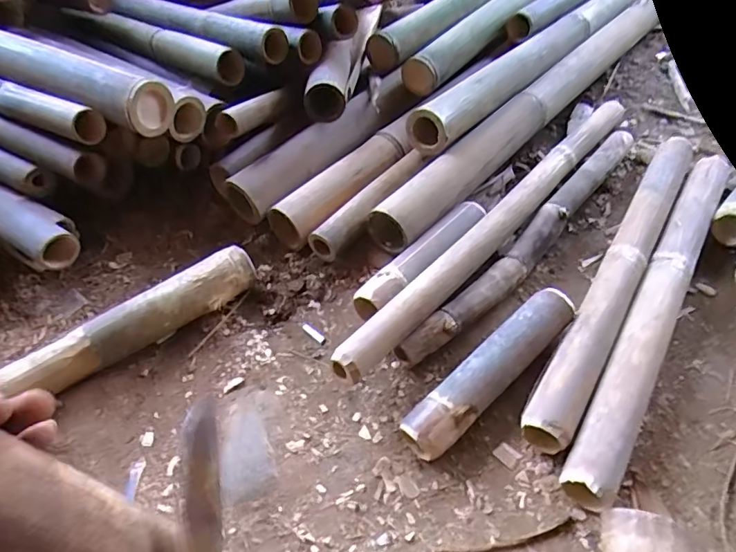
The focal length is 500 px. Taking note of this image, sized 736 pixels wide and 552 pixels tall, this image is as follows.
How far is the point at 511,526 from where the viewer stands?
51.4cm

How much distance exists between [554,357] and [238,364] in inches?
16.28

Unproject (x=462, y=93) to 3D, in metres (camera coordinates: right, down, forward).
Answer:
(0.167, -0.322, 0.875)

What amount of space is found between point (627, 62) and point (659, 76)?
0.308 ft

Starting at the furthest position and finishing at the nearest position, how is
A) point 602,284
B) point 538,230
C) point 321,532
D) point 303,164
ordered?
point 303,164, point 538,230, point 602,284, point 321,532

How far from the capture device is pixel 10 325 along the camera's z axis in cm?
74.2

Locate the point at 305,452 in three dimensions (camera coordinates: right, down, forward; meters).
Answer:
(-0.074, 0.208, 0.584)

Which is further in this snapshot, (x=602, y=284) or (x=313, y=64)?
(x=313, y=64)

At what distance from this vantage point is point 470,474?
1.836 feet

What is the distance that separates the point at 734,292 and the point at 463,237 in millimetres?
385

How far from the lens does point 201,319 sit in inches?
28.59

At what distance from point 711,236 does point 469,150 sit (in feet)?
1.272

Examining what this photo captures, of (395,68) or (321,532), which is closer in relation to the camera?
(321,532)

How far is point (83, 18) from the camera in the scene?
3.368 feet

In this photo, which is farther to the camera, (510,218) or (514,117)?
(514,117)

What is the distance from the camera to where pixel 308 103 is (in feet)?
2.851

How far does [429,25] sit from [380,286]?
0.728 meters

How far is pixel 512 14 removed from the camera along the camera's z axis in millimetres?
1123

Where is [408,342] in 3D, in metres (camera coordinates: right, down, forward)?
(0.052, 0.085, 0.635)

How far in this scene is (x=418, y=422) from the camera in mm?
557

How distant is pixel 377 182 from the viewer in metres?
0.838

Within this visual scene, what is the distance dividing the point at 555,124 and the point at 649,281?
0.523 m

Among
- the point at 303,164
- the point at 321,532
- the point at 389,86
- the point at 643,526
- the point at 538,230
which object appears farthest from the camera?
the point at 389,86
